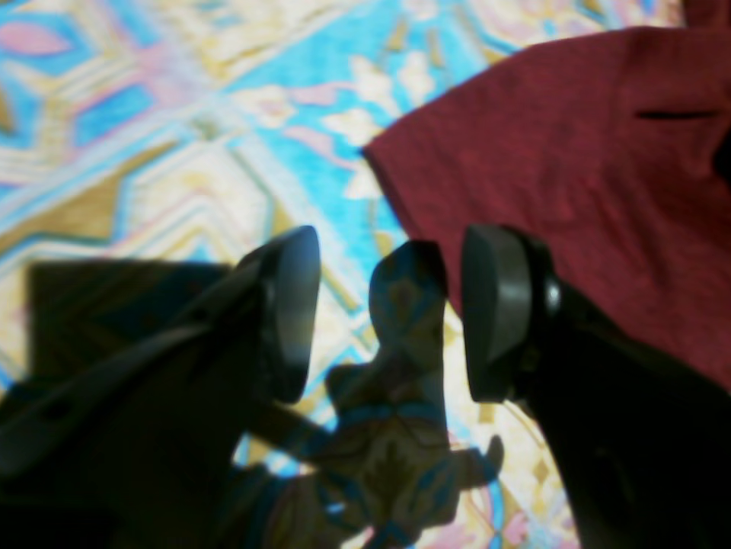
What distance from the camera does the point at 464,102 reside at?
0.152 metres

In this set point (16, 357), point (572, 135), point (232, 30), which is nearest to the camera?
point (16, 357)

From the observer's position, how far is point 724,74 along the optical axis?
20.1 centimetres

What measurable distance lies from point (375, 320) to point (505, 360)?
55mm

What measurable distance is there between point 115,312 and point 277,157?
0.059 m

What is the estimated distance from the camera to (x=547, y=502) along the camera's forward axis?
0.147 m

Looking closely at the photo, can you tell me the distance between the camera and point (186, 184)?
0.117 meters

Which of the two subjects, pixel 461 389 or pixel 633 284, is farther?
pixel 633 284

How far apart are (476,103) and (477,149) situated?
0.061 feet

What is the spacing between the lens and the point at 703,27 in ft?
0.685

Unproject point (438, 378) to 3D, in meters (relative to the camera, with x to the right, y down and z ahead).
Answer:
(0.025, 0.035, 0.137)

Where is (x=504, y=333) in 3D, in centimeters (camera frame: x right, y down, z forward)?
(2.8, 1.2, 8.0)

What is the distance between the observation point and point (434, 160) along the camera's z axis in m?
0.144

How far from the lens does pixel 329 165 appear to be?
131 mm

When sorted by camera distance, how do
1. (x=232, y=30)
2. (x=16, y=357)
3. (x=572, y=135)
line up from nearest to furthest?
(x=16, y=357) → (x=232, y=30) → (x=572, y=135)

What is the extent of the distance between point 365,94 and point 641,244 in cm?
14.0

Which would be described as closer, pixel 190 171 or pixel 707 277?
pixel 190 171

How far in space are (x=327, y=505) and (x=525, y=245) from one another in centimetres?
9.3

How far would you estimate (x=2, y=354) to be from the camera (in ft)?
0.327

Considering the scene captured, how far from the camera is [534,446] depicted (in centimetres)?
14.8

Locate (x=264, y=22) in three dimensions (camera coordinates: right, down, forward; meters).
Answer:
(-0.030, -0.076, 0.129)

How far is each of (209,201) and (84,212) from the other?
0.093 feet
